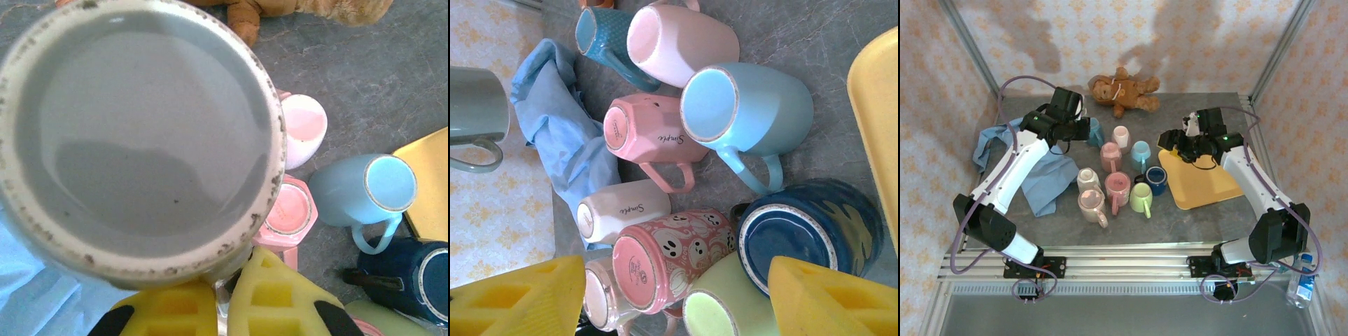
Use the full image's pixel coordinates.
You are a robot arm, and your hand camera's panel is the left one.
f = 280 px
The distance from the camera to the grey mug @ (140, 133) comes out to 6.9 cm.
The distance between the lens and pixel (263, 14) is 38.7 cm.
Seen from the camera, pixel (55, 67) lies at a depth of 6.6 cm.
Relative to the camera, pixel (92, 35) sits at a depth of 6.8 cm.
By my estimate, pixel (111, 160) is 6.7 cm from the camera.
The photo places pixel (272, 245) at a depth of 24.4 cm.
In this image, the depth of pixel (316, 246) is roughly 35.0 cm.
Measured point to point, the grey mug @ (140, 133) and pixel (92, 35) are 2.7 cm apart.
